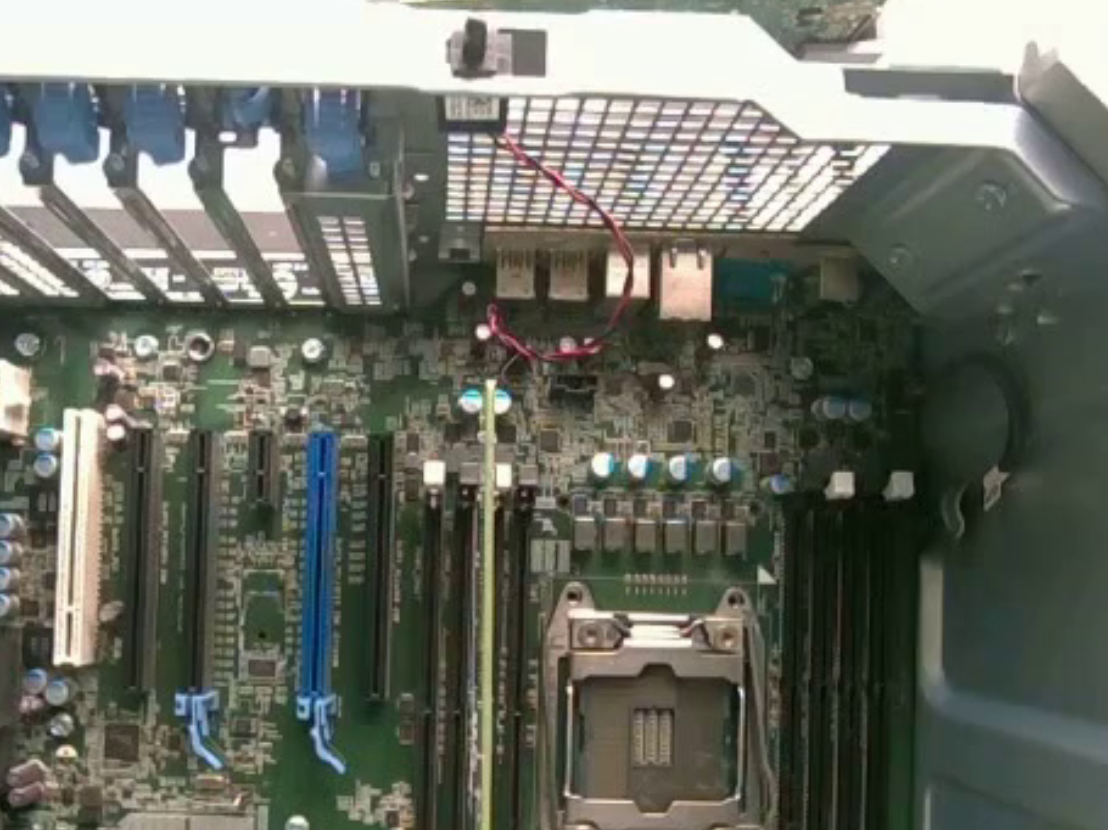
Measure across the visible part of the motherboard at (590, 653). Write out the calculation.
True size ≈ 30.3 cm
Opposite edges: (24, 677), (905, 641)
Size in the image = √((905 - 24)² + (677 - 641)²) = 882 px
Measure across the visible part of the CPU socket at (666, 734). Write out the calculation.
True size ≈ 7.7 cm
Opposite edges: (542, 733), (763, 736)
Size in the image = √((763 - 542)² + (736 - 733)²) = 221 px
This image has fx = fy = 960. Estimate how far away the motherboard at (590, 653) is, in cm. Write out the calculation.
Distance from the camera = focal length × true size / size in the image = 960 × 30.3 / 882 = 33.0 cm
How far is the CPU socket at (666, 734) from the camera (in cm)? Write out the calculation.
Distance from the camera = focal length × true size / size in the image = 960 × 7.7 / 221 = 33.4 cm
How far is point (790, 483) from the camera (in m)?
0.33
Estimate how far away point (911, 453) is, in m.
0.33
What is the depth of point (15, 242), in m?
0.27
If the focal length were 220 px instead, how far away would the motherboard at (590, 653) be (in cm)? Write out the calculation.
Distance from the camera = focal length × true size / size in the image = 220 × 30.3 / 882 = 7.6 cm
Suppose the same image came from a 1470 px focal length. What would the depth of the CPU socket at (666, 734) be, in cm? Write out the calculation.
Distance from the camera = focal length × true size / size in the image = 1470 × 7.7 / 221 = 51.2 cm
